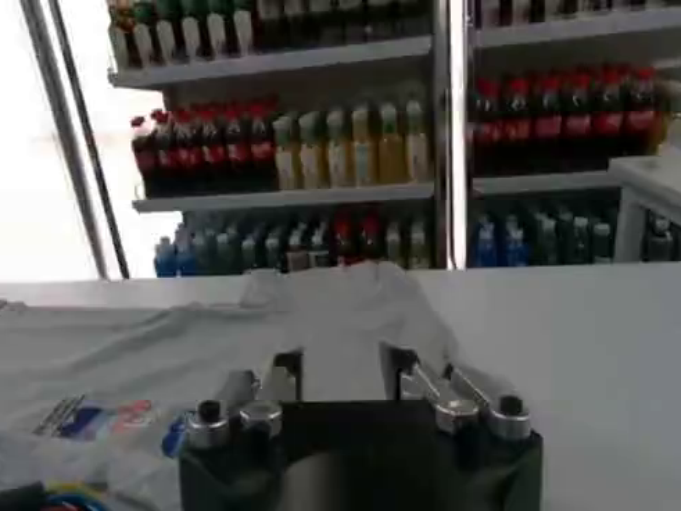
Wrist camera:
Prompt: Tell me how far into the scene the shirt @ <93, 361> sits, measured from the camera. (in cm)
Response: 40.8cm

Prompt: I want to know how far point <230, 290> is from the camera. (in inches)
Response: 20.9in

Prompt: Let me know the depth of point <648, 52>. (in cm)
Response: 134.0cm

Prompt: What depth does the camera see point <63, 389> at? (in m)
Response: 0.372m

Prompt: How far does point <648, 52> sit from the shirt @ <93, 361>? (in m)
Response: 1.605m

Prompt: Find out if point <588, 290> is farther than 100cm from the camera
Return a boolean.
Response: false

